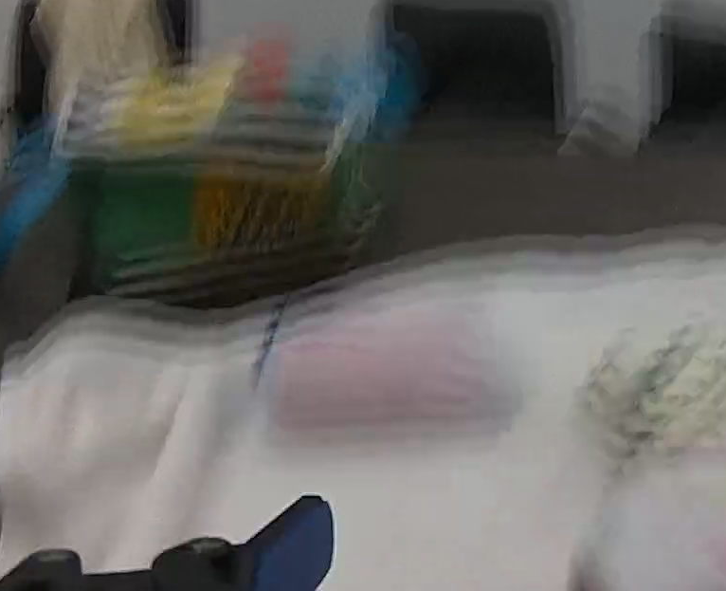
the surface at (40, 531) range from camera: 0.35 m
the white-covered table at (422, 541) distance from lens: 0.38 m
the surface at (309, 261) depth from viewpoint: 0.66 m
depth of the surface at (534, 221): 0.76 m
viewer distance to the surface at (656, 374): 0.42 m
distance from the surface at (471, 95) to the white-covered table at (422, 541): 1.41 m
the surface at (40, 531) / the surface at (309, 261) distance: 0.37 m
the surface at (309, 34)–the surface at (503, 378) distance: 2.19 m
